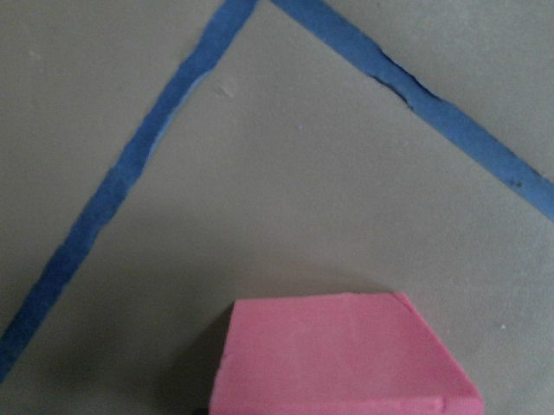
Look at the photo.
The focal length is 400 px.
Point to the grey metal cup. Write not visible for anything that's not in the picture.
not visible

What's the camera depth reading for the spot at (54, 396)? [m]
It's roughly 0.154 metres from the lens.

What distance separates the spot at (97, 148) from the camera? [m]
Depth: 0.137 metres.

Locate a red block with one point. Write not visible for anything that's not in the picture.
(346, 355)

